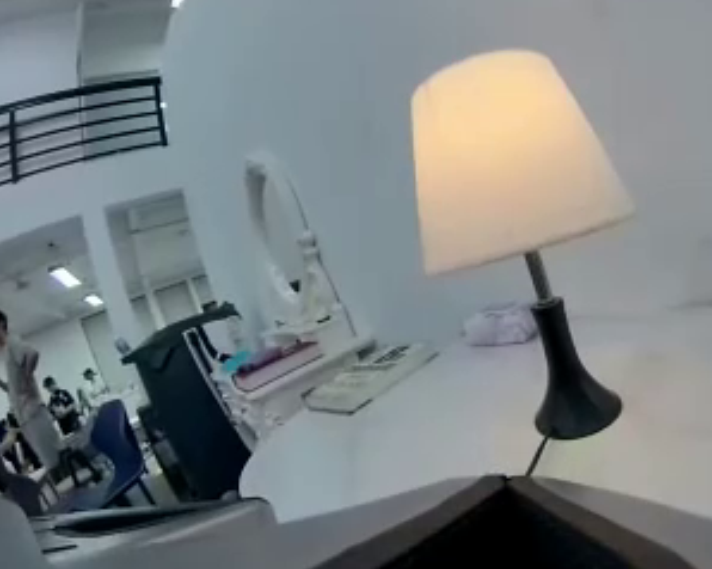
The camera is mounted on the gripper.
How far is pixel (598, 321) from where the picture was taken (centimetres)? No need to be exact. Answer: 55
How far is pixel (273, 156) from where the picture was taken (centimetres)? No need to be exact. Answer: 156
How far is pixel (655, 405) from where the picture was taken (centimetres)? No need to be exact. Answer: 26
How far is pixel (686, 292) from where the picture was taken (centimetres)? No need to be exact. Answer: 42
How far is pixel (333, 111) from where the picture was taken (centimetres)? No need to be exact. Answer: 111
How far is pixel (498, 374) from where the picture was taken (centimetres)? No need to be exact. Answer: 53
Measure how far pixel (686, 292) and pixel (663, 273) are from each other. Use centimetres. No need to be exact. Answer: 5
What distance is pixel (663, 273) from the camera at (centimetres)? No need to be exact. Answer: 45
